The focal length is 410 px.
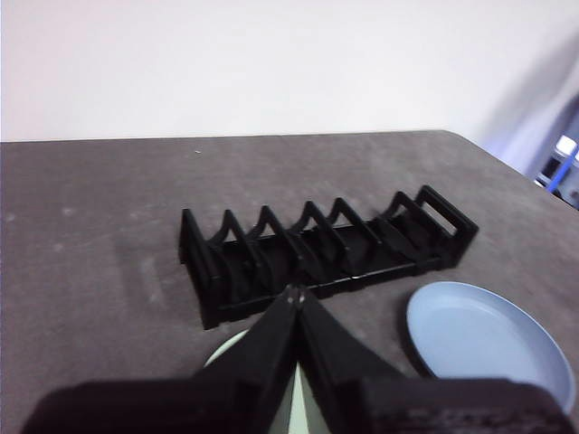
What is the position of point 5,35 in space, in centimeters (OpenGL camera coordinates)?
(-39.0, 24.5, -54.8)

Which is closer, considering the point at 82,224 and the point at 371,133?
the point at 82,224

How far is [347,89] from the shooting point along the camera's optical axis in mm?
876

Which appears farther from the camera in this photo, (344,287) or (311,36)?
(311,36)

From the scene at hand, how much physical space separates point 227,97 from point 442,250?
0.462 metres

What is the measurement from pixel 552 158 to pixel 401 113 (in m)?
0.876

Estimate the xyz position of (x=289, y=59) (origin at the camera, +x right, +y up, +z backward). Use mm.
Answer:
(-14, 296, -768)

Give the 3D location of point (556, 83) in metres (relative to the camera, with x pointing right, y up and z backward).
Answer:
(0.779, 0.402, -1.234)

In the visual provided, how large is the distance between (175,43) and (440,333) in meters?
0.580

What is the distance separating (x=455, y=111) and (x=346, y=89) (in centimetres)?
38.4

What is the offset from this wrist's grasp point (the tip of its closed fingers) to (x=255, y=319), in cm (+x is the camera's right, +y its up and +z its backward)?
(-4.6, -8.9, -33.3)

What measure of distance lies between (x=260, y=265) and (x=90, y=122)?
0.428 m

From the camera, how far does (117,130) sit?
700 mm

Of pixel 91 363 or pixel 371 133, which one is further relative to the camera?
pixel 371 133

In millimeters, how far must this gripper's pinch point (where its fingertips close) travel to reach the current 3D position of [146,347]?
328

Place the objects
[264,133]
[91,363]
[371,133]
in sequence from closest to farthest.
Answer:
[91,363]
[264,133]
[371,133]

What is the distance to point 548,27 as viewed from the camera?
1058mm

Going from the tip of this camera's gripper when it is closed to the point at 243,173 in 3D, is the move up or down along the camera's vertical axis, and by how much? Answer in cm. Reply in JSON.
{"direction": "up", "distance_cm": 10.4}

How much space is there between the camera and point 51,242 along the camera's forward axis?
48.8 cm

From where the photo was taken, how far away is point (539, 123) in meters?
1.331

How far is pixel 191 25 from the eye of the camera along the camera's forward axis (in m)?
0.652

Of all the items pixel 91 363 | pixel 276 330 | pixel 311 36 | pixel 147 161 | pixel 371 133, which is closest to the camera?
pixel 276 330

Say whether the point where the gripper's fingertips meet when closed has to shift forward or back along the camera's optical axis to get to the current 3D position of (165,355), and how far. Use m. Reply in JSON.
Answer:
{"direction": "forward", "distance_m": 0.273}

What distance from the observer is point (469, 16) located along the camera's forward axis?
0.910 metres

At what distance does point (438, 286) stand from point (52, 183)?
550mm

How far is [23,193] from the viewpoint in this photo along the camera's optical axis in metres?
0.546

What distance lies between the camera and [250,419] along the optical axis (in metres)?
0.066
